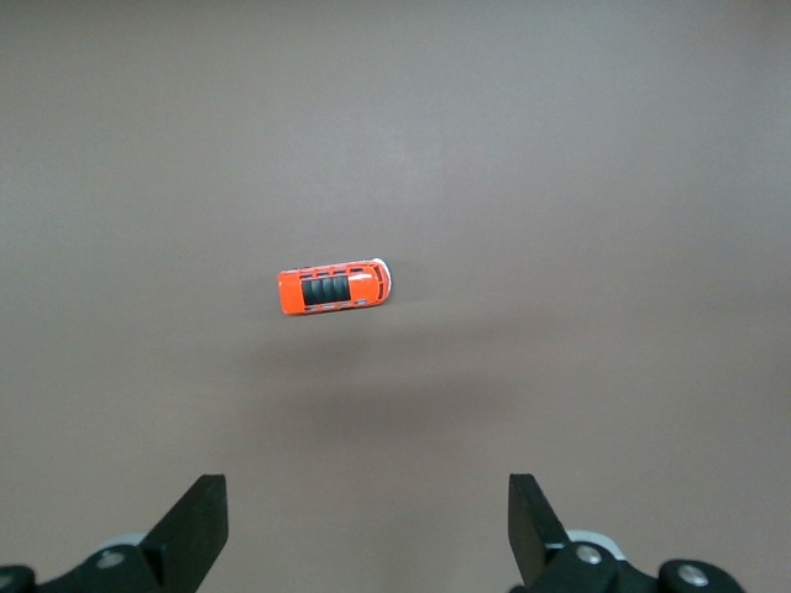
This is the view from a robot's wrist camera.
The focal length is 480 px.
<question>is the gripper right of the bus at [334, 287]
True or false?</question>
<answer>true</answer>
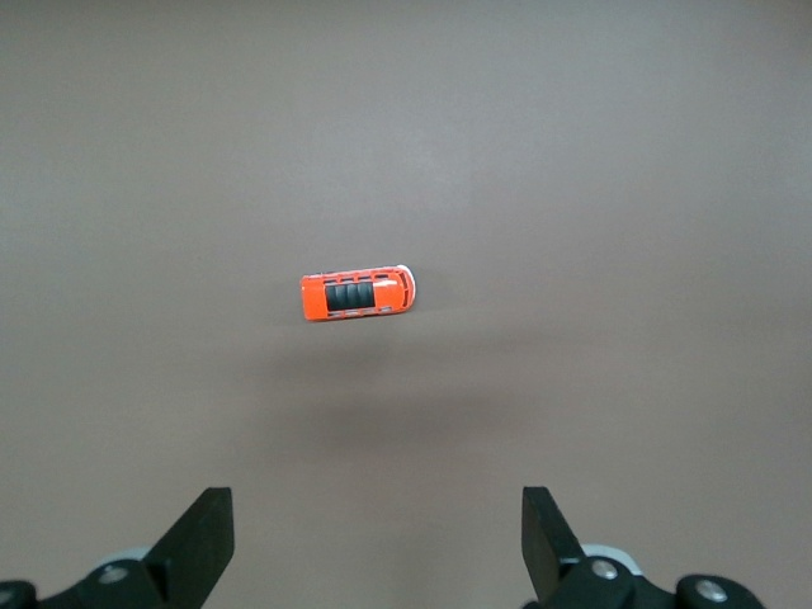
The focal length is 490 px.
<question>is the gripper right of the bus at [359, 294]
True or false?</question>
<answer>true</answer>
